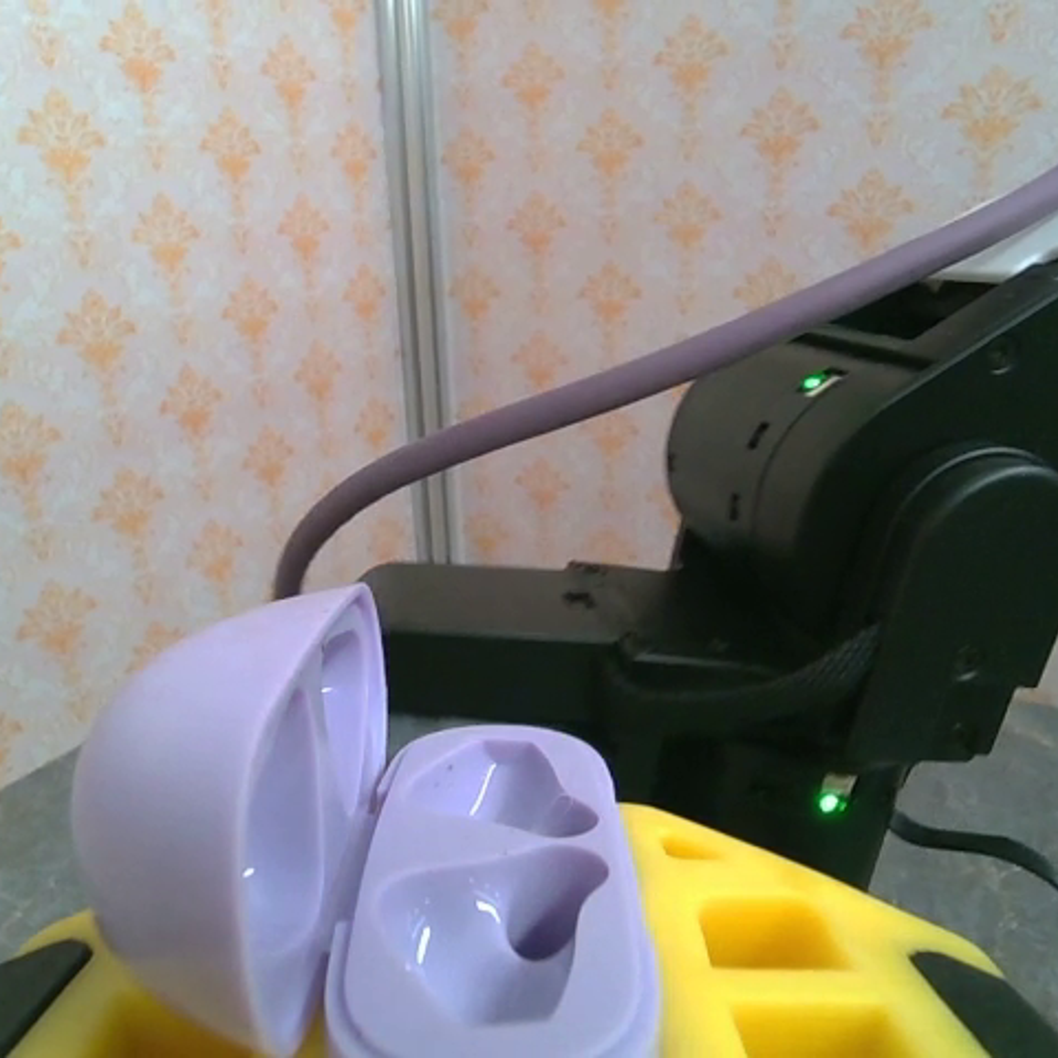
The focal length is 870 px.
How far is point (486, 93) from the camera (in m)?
0.78
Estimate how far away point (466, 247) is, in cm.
83.5
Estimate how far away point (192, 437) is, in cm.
67.8
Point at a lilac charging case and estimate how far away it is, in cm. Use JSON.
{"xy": [448, 893], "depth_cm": 6.5}
